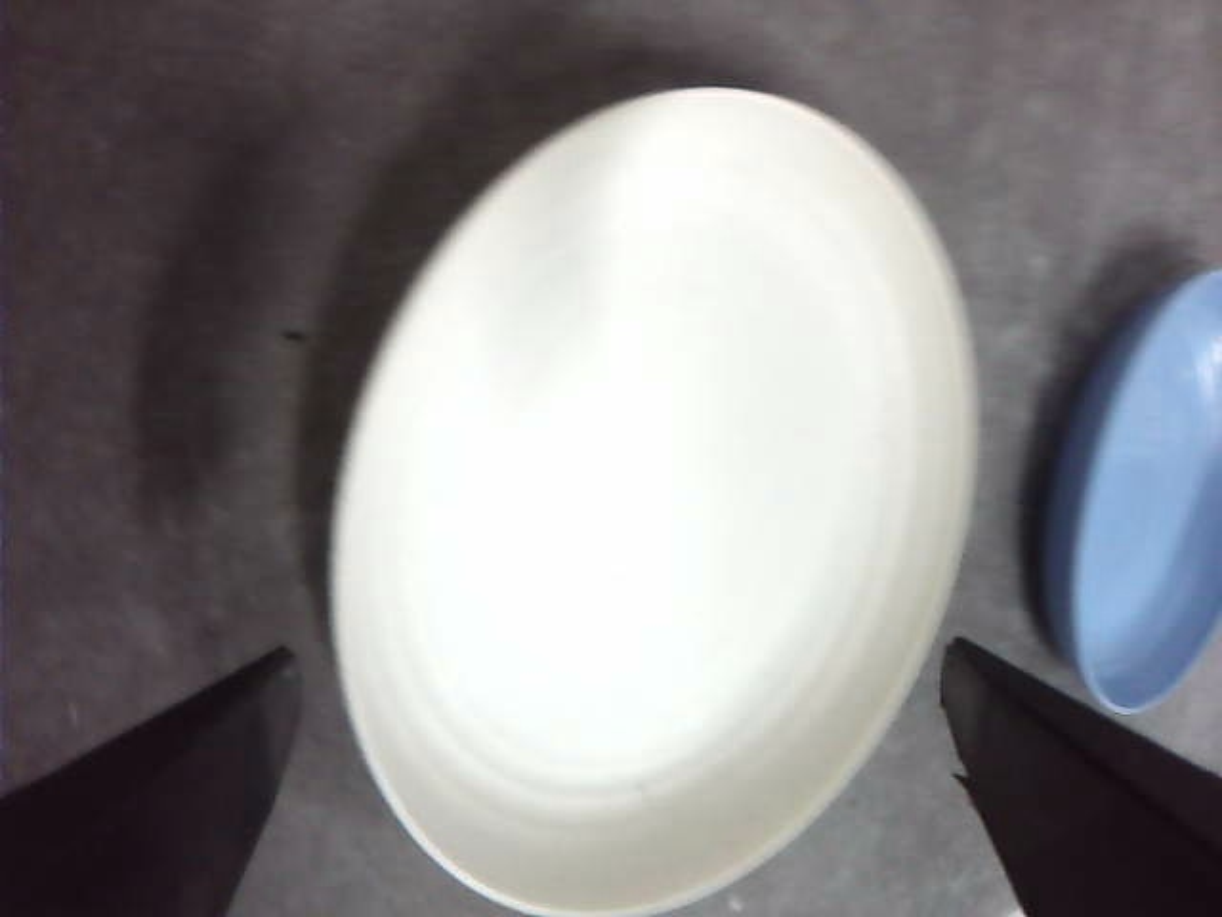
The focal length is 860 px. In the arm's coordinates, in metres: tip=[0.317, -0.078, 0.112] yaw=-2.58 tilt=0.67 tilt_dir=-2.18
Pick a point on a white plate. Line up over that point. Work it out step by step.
White plate: at (655, 488)
Where the gripper would land: (406, 560)
Offset right in the image ~ 0.075 m
Offset up in the image ~ 0.008 m
Image right, in the arm's axes = (cos(yaw), sin(yaw)) = (cos(-2.58), sin(-2.58)) = (-0.846, -0.533)
Image up, in the arm's axes = (-sin(yaw), cos(yaw)) = (0.533, -0.846)
Move = offset right * image right + offset up * image up = 0.075 * (-0.846, -0.533) + 0.008 * (0.533, -0.846) = (-0.059, -0.047) m
Target = tip + move = (0.317, -0.078) + (-0.059, -0.047) = (0.258, -0.125) m
Distance to move = sqrt((-0.059)**2 + (-0.047)**2) = 0.075 m
Lined up before moving (within 0.02 m)? 0.075 >= 0.02, so no
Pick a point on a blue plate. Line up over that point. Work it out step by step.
Blue plate: at (1135, 520)
Where the gripper would land: (406, 560)
Offset right in the image ~ 0.360 m
Offset up in the image ~ -0.033 m, ignoring height (the point only appears above the landing spot because of the viewpoint)
Image right, in the arm's axes = (cos(yaw), sin(yaw)) = (cos(-2.58), sin(-2.58)) = (-0.846, -0.533)
Image up, in the arm's axes = (-sin(yaw), cos(yaw)) = (0.533, -0.846)
Move = offset right * image right + offset up * image up = 0.360 * (-0.846, -0.533) + (-0.033) * (0.533, -0.846) = (-0.322, -0.164) m
Target = tip + move = (0.317, -0.078) + (-0.322, -0.164) = (-0.005, -0.242) m
Distance to move = sqrt((-0.322)**2 + (-0.164)**2) = 0.361 m
Lined up before moving (within 0.02 m)? 0.361 >= 0.02, so no
